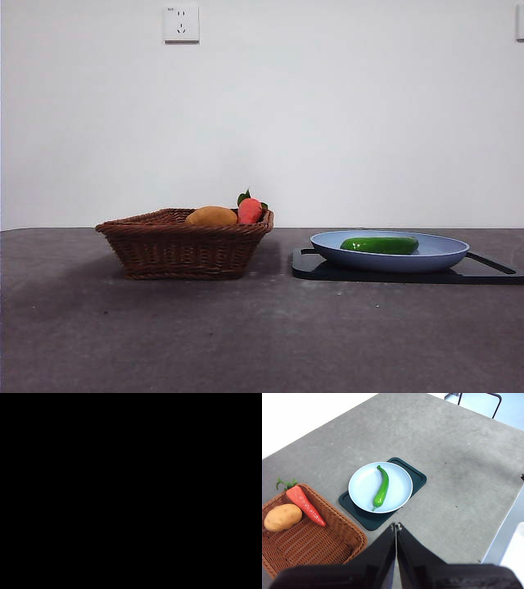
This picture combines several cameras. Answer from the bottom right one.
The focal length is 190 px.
Q: From where this photo was taken, how far away is the plate at pixel 360,486?
A. 2.705m
B. 0.999m
C. 1.644m
D. 0.607m
A: D. 0.607m
Q: Tell me if the pepper at pixel 381,489 is nearer to the camera than 1.1m.
A. Yes
B. No
A: A. Yes
Q: nearer the camera? the spot at pixel 315,563 or the spot at pixel 405,518
A. the spot at pixel 405,518
B. the spot at pixel 315,563
A: B. the spot at pixel 315,563
Q: Q: distance between the pepper at pixel 381,489 and the plate at pixel 360,486?
A. 0.128m
B. 0.078m
A: B. 0.078m
